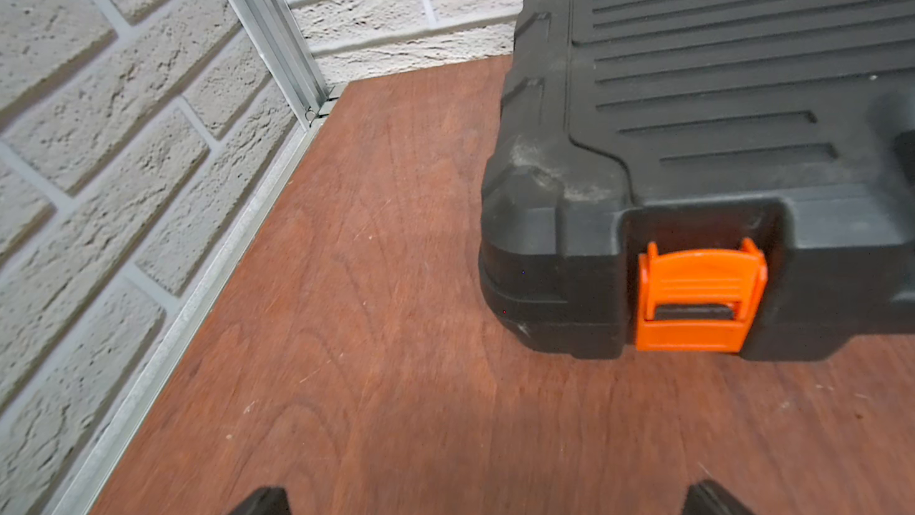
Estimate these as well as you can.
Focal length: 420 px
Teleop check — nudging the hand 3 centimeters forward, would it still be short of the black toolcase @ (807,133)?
yes
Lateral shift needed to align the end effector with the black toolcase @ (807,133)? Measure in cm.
right: 9.9 centimeters
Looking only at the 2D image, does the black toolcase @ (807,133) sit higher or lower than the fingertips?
higher
